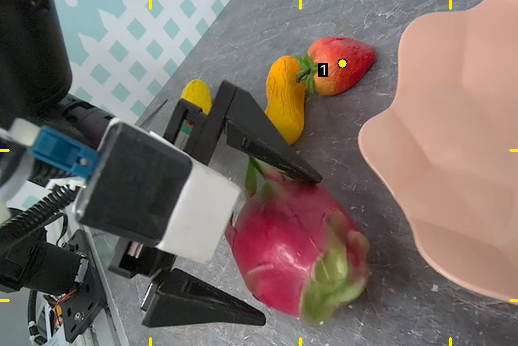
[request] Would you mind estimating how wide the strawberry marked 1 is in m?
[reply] The width of the strawberry marked 1 is 0.074 meters.
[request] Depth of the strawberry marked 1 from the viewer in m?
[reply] The strawberry marked 1 sits 0.304 meters from the camera.
